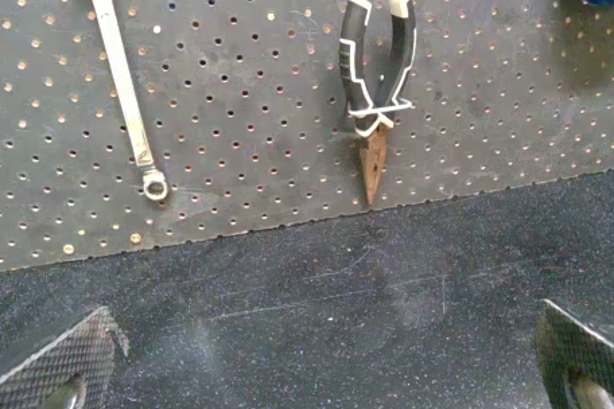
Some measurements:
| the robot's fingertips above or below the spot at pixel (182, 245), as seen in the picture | Below |
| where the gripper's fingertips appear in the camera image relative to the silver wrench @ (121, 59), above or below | Below |
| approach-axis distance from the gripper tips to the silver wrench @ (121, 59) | 21.2 cm |
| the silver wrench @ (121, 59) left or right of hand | Left |
